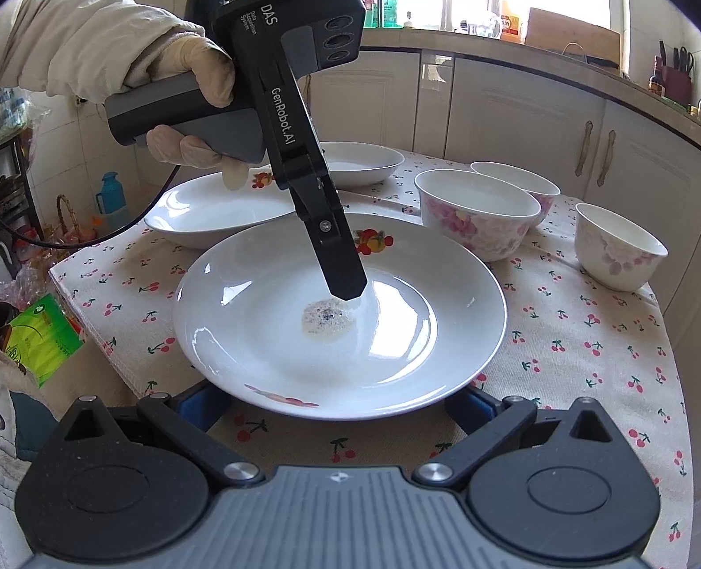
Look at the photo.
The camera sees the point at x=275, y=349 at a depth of 15.5 centimeters.
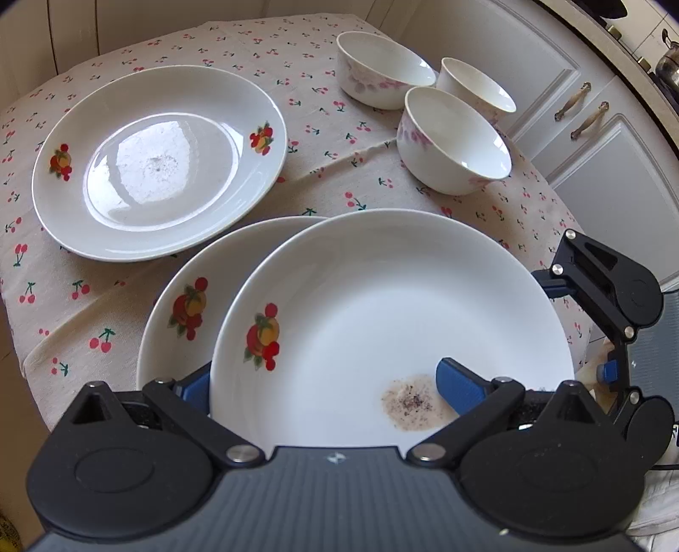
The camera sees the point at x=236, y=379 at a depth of 12.5 centimeters.
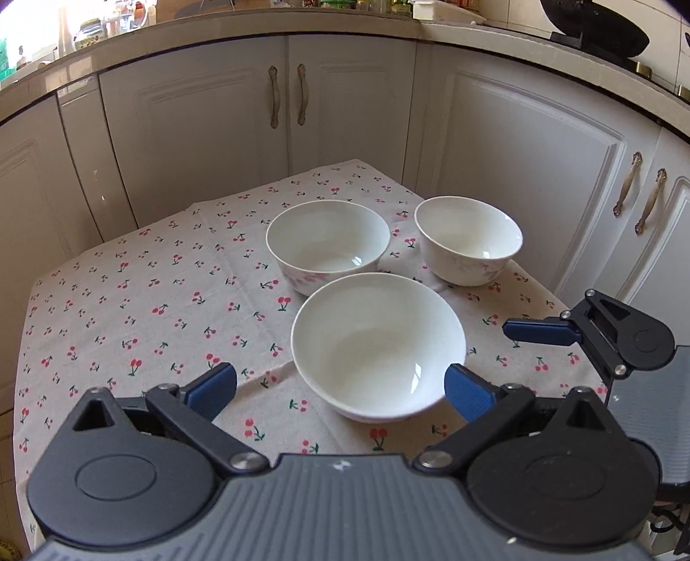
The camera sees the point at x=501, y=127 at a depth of 60.2 centimeters.
